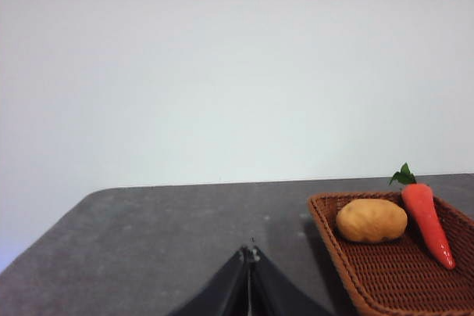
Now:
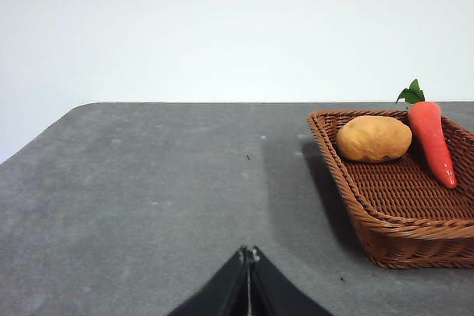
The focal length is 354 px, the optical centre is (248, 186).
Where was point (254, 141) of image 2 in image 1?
[258, 222]
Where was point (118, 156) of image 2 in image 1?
[129, 244]
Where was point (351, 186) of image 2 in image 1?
[351, 276]
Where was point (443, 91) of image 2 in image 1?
[436, 166]
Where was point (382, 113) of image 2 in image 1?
[377, 195]
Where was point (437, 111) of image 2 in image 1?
[429, 193]
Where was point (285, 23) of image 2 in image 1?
[282, 113]
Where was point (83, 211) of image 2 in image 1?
[96, 304]
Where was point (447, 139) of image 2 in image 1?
[441, 219]
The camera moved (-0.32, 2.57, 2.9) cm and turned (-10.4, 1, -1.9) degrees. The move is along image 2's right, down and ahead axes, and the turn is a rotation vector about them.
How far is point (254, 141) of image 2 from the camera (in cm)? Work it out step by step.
Match in image 1: (258, 222)
Lens distortion: small
Without the rotation = (258, 222) rotated by (10.4, -1, 1.9) degrees = (252, 158)
Parallax in y = 158 − 141 = 17 px
Pixels from centre = 158 − 186 = -28 px
Depth = (focal length × move down − pixels from centre × move ahead) / parallax = (354 × 2.57 − (-28) × 2.9) / 17 = (909.78 − (-81.2)) / 17 = 990.98 / 17 = 58.3 cm
